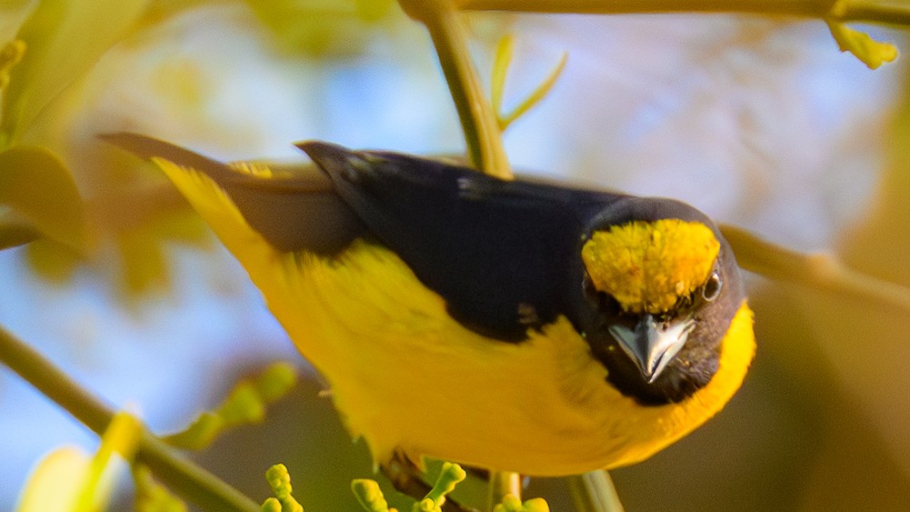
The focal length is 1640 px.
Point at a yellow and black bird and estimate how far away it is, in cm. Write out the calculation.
Location: (482, 304)
Endpoints: (107, 137), (740, 382)
Size in pixels = √((740 - 107)² + (382 - 137)²) = 679 px
Physical size ≈ 9.5 cm
Depth = focal length × physical size / size in pixels = 1640 × 9.5 / 679 = 22.9 cm
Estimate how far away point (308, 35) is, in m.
0.267
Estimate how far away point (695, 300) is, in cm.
22.1
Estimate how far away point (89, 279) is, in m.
0.273
